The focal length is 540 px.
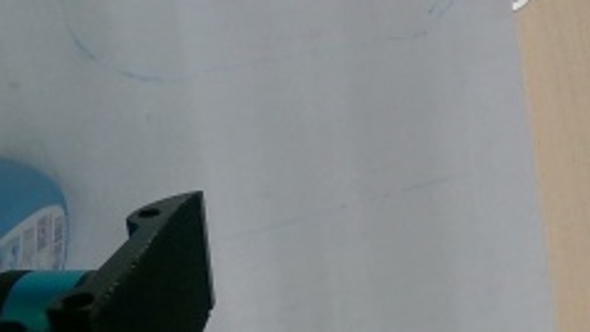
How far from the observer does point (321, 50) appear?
0.800 feet

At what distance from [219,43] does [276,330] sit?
0.13 m

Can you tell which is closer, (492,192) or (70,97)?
(70,97)

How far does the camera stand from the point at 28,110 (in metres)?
0.22

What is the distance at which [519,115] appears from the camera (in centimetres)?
26.6

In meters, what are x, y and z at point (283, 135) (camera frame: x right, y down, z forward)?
(-0.004, -0.014, 0.243)

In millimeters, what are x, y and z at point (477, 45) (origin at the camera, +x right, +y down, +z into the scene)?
(90, -59, 259)

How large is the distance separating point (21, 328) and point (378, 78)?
200 mm

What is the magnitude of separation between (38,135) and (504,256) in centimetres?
22.1

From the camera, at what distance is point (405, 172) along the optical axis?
0.26 m

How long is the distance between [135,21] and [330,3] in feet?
0.27

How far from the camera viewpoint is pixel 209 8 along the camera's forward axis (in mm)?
234

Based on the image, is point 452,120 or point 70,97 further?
point 452,120

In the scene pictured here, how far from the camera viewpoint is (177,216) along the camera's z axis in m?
0.09

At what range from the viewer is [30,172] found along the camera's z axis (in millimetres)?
203

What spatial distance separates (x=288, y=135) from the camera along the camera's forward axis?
0.24 meters

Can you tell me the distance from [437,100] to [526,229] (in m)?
0.09

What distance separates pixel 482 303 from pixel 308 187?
0.11m

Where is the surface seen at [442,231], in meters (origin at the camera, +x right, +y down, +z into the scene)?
(0.073, 0.033, 0.260)

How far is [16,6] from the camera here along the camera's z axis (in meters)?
0.22

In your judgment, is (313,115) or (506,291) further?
(506,291)
